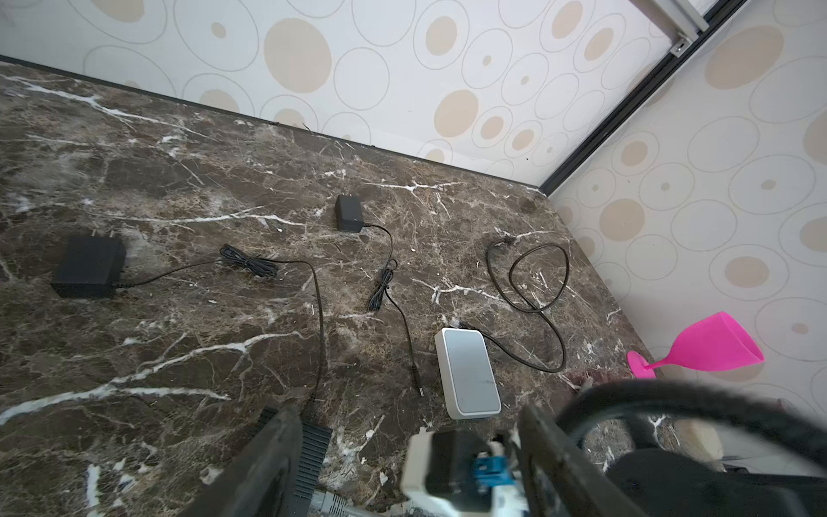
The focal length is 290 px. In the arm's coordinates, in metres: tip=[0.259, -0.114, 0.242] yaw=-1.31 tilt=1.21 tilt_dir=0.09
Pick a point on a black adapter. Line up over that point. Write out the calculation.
Black adapter: at (87, 272)
Going straight down, the gripper lands at: (294, 487)
Error right in the picture ~ -0.215 m
Error up in the picture ~ 0.137 m
Picture right, in the arm's axes = (cos(yaw), sin(yaw)) = (cos(-1.31), sin(-1.31)) = (0.258, -0.966)
Picture up, in the arm's axes = (-sin(yaw), cos(yaw)) = (0.966, 0.258)
Move = error right * picture right + error up * picture up = -0.215 * (0.258, -0.966) + 0.137 * (0.966, 0.258) = (0.077, 0.243) m
Goal = tip + move = (0.259, -0.114) + (0.077, 0.243) = (0.336, 0.129) m
Distance to move = sqrt(0.077**2 + 0.243**2) = 0.255 m
Lined up already (within 0.02 m)? 0.255 >= 0.02, so no
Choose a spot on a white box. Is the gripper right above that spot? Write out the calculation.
White box: at (469, 384)
Going straight down, the gripper lands at: (294, 487)
Error right in the picture ~ 0.186 m
Error up in the picture ~ 0.100 m
Picture right, in the arm's axes = (cos(yaw), sin(yaw)) = (cos(-1.31), sin(-1.31)) = (0.258, -0.966)
Picture up, in the arm's axes = (-sin(yaw), cos(yaw)) = (0.966, 0.258)
Move = error right * picture right + error up * picture up = 0.186 * (0.258, -0.966) + 0.100 * (0.966, 0.258) = (0.145, -0.154) m
Goal = tip + move = (0.259, -0.114) + (0.145, -0.154) = (0.404, -0.268) m
Distance to move = sqrt(0.145**2 + (-0.154)**2) = 0.212 m
Lined up (within 0.02 m)? 0.212 >= 0.02, so no
